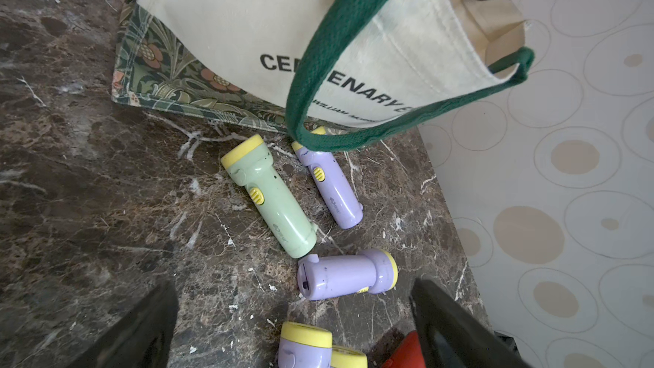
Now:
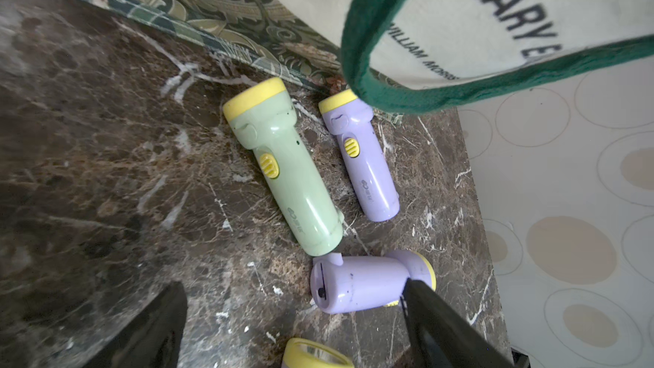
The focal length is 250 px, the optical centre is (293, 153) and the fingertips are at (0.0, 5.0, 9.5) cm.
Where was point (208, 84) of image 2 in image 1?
[209, 144]
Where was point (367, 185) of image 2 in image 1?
[335, 201]
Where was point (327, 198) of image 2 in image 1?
[302, 215]
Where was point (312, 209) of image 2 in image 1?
[290, 223]
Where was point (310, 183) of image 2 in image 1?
[287, 205]
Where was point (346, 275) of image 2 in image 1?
[321, 269]
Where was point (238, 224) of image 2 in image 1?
[238, 241]
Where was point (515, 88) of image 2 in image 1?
[411, 125]
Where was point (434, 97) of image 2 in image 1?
[360, 137]
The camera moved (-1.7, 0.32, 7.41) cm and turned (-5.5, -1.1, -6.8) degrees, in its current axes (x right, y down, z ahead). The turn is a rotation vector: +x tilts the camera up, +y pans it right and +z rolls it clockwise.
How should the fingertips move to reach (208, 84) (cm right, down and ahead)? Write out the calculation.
Match in image 1: (209, 144)
Lens distortion: small, but non-square pixels can throw off triangulation
Depth ~ 18.0 cm
Right of the camera ~ -6.1 cm
Down from the camera ~ -4.6 cm
Offset = (right, down, depth) - fingertips = (-6.1, -4.6, 18.0) - (0.0, 5.0, 9.5) = (-6.1, -9.6, 8.5) cm
Between the fingers? no
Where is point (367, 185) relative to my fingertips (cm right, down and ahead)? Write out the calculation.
Match in image 1: (335, 201)
Lens distortion: small
With the camera's turn undone = (335, 201) rotated by (5.5, 1.1, 6.8) degrees = (335, 181)
Shift in x = 335 - 367 = -32 px
Pixels from centre = 335 - 293 = 42 px
Depth = (focal length * move right - pixels from centre * move ahead) / shift = (250 * (-1.7) - 42 * 7.41) / (-32) = (-425 - 311.22) / (-32) = -736.22 / (-32) = 23.0 cm
Right of the camera ~ 6.8 cm
Down from the camera ~ 2.7 cm
Offset = (right, down, depth) - fingertips = (6.8, 2.7, 23.0) - (0.0, 5.0, 9.5) = (6.8, -2.3, 13.5) cm
Between the fingers? no
